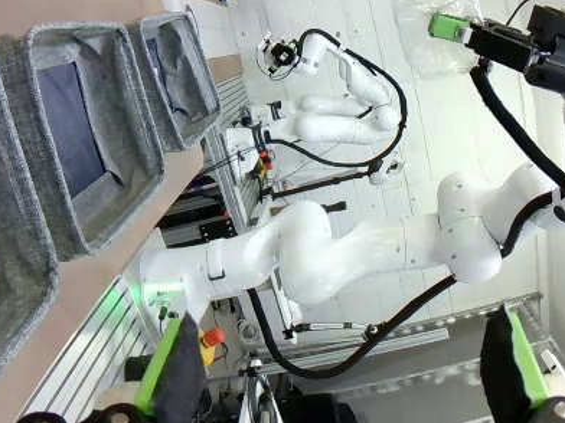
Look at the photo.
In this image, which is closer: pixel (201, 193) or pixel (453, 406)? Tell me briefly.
Pixel (201, 193) is nearer the lens.

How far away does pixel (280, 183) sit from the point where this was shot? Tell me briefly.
About 9.3ft.

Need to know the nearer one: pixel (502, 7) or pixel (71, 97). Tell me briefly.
That's pixel (71, 97).

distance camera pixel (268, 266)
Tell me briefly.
I'd say 3.3ft.

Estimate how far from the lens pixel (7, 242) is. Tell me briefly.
Maybe 1.3ft.

